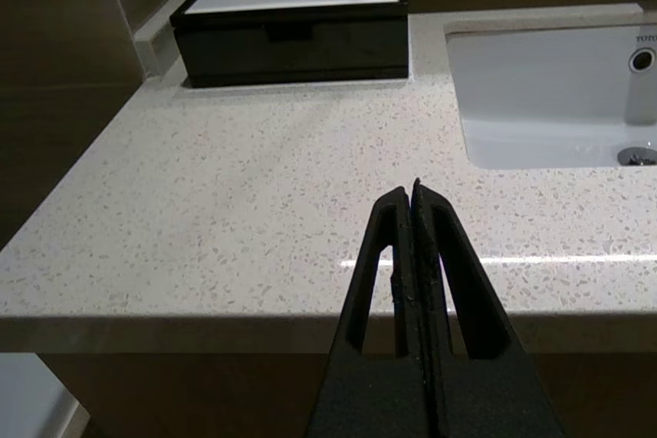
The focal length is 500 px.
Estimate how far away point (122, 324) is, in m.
0.294
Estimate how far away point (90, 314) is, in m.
0.291
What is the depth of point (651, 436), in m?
0.385
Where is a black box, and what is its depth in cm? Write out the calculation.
Pixel: (336, 40)
Edge pixels: (171, 19), (406, 8)
Span in pixels = √((406 − 171)² + (19 − 8)²) = 235 px
True span ≈ 21.2 cm
Depth = focal length × true span ÷ span in pixels = 500 × 21.2 ÷ 235 = 45.1 cm
